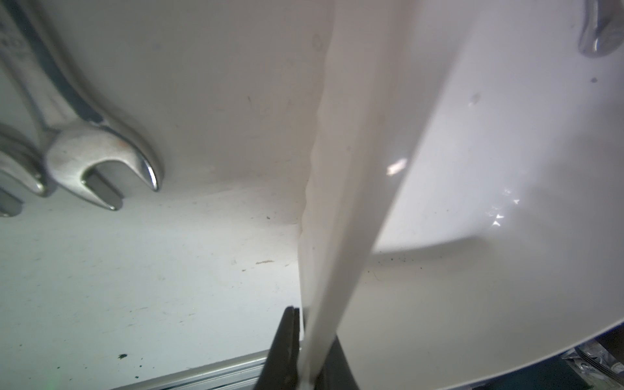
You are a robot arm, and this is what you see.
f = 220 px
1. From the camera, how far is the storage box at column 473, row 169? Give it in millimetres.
109 mm
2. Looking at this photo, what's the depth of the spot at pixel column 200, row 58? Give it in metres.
0.069 m
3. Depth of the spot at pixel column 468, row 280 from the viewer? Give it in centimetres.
14.7 cm
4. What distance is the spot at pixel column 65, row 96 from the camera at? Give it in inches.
2.6 in
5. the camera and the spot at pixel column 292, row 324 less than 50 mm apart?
Nope
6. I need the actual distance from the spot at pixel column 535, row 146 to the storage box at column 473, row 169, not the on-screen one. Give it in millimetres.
32 mm
